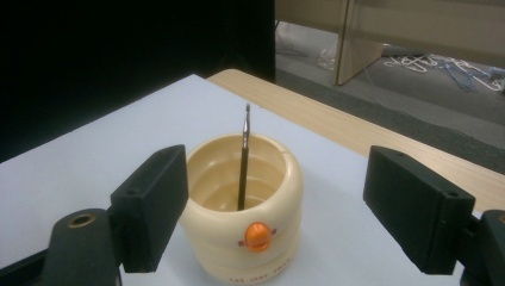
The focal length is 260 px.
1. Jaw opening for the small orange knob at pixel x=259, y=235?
1.6 cm, roughly.
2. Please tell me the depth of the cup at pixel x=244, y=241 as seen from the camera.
16.7 cm from the camera.
